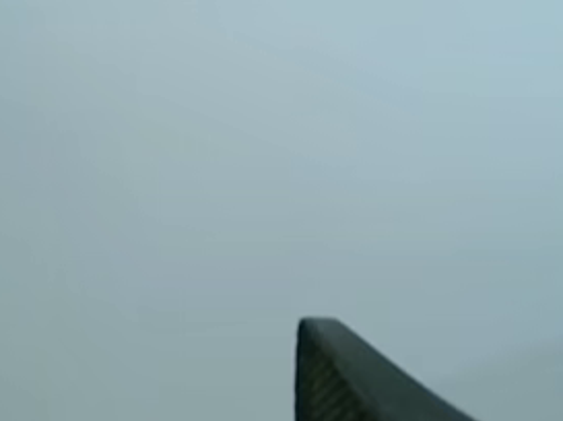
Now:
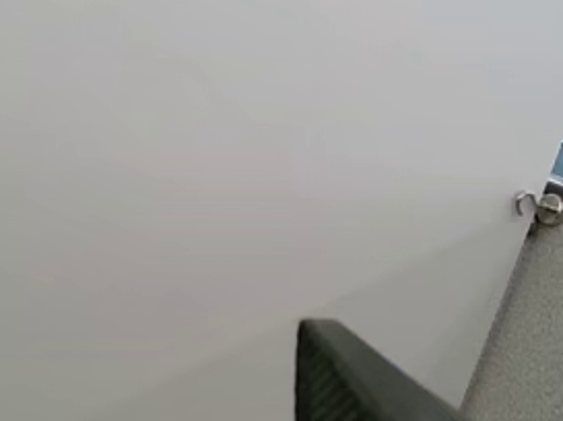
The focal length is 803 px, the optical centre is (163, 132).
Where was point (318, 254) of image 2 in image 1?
out of view
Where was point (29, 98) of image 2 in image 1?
[339, 6]
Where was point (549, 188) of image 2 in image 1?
out of view
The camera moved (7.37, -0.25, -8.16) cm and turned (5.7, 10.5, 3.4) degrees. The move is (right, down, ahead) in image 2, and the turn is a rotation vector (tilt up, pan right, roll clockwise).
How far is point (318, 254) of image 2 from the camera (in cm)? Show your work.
Same point in image 1: out of view, so can't triangulate
Estimated depth ≈ 47.3 cm
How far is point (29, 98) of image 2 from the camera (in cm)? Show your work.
Same point in image 1: (339, 6)
Lens distortion: small
Without the rotation = (339, 6) rotated by (-5.7, -10.5, -3.4) degrees = (183, 83)
Disparity in x = 183 - 29 = 154 px
Pixels from centre = 183 - 163 = 20 px
Depth = (focal length · move right - pixels from centre · move ahead) / disparity = (803 · 7.37 - 20 · (-8.16)) / 154 = (5918.11 - (-163.2)) / 154 = 6081.31 / 154 = 39.5 cm
